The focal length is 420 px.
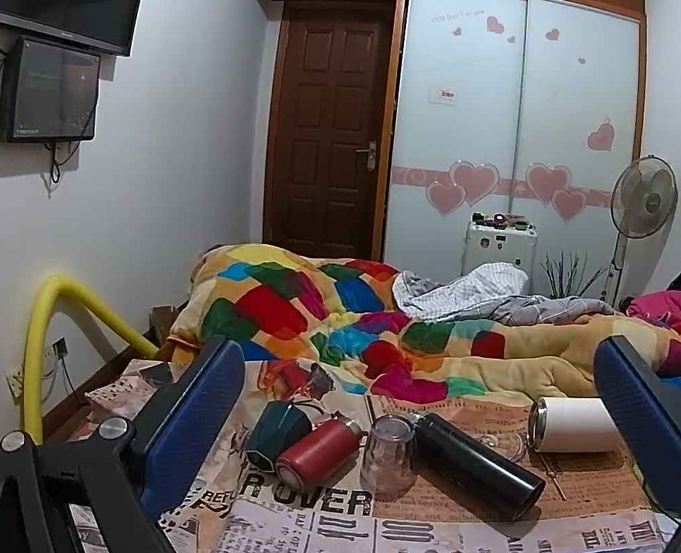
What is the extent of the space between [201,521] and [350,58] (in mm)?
2936

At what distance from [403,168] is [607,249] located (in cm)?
134.7

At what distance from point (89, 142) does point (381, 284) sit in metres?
1.17

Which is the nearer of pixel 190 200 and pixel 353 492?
pixel 353 492

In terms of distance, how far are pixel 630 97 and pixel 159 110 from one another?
8.577 ft

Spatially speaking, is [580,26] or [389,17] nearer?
[580,26]

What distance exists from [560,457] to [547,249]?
2.00 m

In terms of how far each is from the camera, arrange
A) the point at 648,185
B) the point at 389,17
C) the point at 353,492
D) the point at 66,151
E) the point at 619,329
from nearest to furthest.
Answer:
1. the point at 353,492
2. the point at 619,329
3. the point at 66,151
4. the point at 648,185
5. the point at 389,17

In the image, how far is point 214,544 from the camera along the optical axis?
1.308 ft

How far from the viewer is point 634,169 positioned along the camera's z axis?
5.193 feet

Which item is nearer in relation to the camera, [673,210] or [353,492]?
[353,492]

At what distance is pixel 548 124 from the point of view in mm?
2062

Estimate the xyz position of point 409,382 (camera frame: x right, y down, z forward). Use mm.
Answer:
(141, 230, 878)

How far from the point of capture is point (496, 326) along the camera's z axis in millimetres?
1010

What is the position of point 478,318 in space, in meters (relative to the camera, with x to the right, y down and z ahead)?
(0.365, 0.117, 1.078)

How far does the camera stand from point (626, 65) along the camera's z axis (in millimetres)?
1846

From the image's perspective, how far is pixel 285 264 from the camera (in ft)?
4.03

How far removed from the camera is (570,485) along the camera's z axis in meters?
0.46

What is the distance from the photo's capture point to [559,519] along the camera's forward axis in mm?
405

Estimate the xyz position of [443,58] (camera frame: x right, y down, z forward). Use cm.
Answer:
(55.1, -122.4, 207.6)

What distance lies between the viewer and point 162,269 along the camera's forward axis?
6.510 feet

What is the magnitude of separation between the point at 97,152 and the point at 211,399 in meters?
1.60

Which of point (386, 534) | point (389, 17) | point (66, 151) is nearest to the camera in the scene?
point (386, 534)
